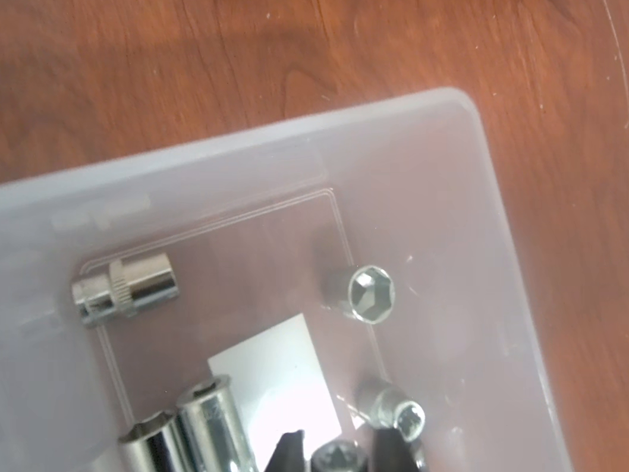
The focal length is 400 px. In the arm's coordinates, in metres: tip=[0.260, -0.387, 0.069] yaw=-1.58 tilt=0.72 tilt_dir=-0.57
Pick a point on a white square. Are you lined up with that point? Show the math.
White square: pixel (275, 373)
Going straight down, the gripper lands at: (282, 382)
Offset right in the image ≈ -0.003 m
Offset up in the image ≈ 0.003 m
Image right, in the arm's axes = (cos(yaw), sin(yaw)) = (cos(-1.58), sin(-1.58)) = (-0.009, -1.000)
Image up, in the arm's axes = (-sin(yaw), cos(yaw)) = (1.000, -0.009)
Move = offset right · image right + offset up · image up = -0.003 · (-0.009, -1.000) + 0.003 · (1.000, -0.009) = (0.003, 0.003) m
New position = tip + move = (0.260, -0.387) + (0.003, 0.003) = (0.263, -0.384) m
Length of the move = √(0.003² + 0.003²) = 0.004 m
Lined up (within 0.02 m)? 0.004 < 0.02, so yes
